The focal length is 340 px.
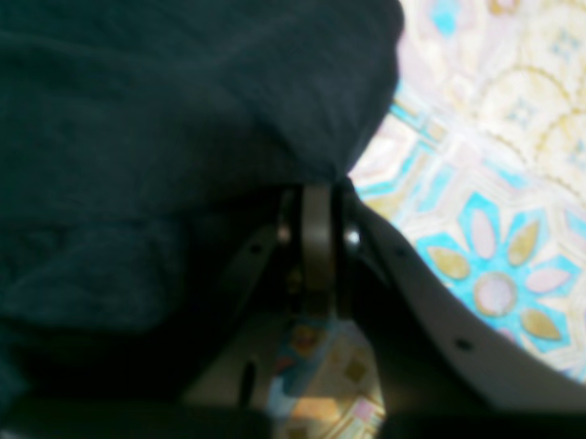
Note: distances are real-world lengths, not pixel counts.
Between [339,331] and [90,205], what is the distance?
0.099m

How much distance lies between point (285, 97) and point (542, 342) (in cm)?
13.3

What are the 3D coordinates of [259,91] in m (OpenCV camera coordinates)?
(-0.011, -0.043, 0.114)

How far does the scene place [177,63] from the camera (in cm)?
11.5

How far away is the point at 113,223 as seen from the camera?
0.121m

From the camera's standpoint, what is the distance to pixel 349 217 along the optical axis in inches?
3.60

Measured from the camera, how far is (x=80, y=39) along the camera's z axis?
0.117 meters

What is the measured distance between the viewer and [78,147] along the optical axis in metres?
0.119

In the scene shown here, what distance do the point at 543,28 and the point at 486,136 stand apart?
4.5cm

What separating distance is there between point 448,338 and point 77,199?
0.400 ft

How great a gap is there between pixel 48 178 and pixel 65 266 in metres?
0.030

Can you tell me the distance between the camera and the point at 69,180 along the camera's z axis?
0.394 feet

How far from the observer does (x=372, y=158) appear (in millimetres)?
122

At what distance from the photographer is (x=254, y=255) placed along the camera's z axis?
8.4 centimetres

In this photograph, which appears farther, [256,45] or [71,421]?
[256,45]

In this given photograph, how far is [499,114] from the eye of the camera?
11.8 centimetres

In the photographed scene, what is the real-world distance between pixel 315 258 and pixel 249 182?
4.0 cm

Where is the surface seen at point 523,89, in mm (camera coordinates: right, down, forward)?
(86, -48, 116)

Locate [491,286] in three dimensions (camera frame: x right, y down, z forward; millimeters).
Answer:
(76, 26, 122)

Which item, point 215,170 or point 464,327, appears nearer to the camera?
point 464,327

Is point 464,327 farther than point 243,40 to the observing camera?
No
